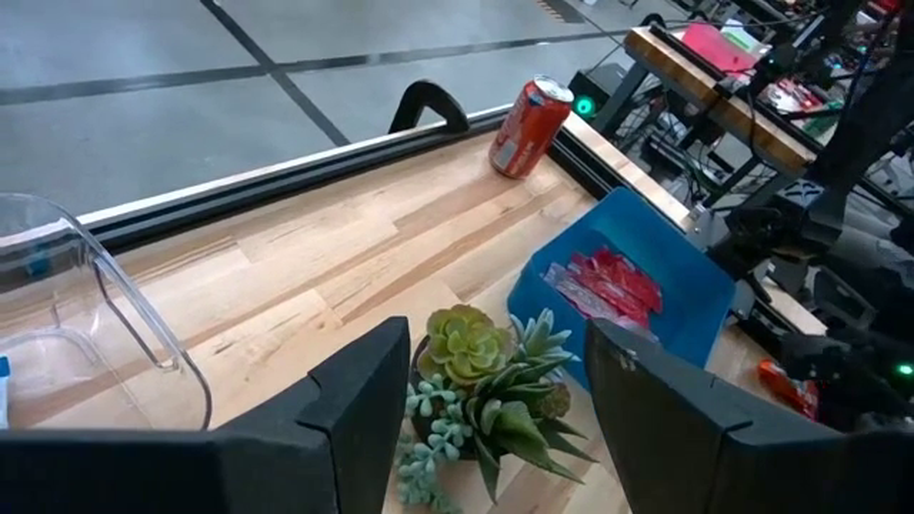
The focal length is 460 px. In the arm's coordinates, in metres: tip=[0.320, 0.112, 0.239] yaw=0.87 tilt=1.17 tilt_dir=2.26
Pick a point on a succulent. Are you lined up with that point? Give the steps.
Succulent: pixel (491, 379)
Spot straight below the gripper: below the image
Gap right in the image ≈ 0.079 m
Gap up in the image ≈ 0.097 m
Image right, in the arm's axes = (cos(yaw), sin(yaw)) = (cos(0.87), sin(0.87)) = (0.645, 0.764)
Image up, in the arm's axes = (-sin(yaw), cos(yaw)) = (-0.764, 0.645)
Move = gap right * image right + gap up * image up = 0.079 * (0.645, 0.764) + 0.097 * (-0.764, 0.645) = (-0.023, 0.123) m
Goal = tip + move = (0.320, 0.112) + (-0.023, 0.123) = (0.297, 0.235) m
Distance to move = sqrt((-0.023)^2 + 0.123^2) = 0.125 m
Lined up (within 0.02 m)? 0.125 >= 0.02, so no
